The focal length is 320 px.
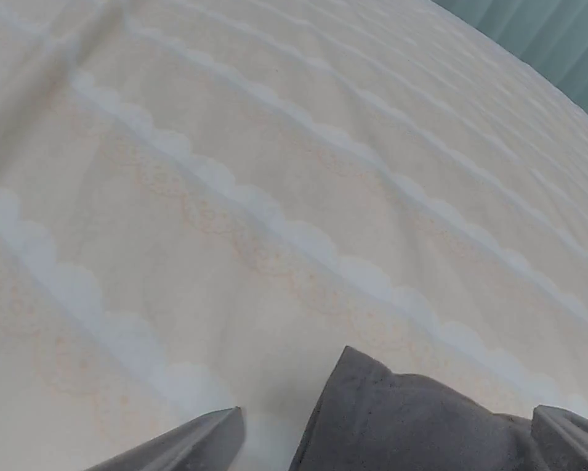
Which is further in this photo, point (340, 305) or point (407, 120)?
point (407, 120)

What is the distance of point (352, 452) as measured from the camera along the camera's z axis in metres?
0.09

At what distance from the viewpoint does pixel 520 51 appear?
948 millimetres

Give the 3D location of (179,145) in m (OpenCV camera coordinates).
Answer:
(-0.058, -0.044, 0.159)

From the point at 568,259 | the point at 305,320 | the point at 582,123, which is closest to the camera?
the point at 305,320

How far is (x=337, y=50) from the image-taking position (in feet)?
0.93

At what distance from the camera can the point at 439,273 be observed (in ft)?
0.48

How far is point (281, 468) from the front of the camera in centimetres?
8.6

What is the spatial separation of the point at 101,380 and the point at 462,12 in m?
1.47

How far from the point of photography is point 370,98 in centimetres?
23.9

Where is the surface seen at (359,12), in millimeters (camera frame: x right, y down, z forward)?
(76, -323, 404)

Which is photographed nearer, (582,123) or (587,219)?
(587,219)

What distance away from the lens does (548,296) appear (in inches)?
6.09

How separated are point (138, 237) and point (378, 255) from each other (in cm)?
10.2

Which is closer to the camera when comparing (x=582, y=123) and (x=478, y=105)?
(x=478, y=105)

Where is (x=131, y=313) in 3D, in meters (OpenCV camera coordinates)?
(-0.057, 0.025, 0.107)

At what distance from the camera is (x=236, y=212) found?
0.465 ft

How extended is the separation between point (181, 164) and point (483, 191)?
196 mm

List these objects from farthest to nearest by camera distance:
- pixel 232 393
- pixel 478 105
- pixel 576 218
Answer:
pixel 478 105 → pixel 576 218 → pixel 232 393

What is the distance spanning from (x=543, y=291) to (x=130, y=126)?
25.5 centimetres

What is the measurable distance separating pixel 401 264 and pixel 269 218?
0.211 feet

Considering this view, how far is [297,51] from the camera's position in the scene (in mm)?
258

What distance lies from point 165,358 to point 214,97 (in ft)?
0.49
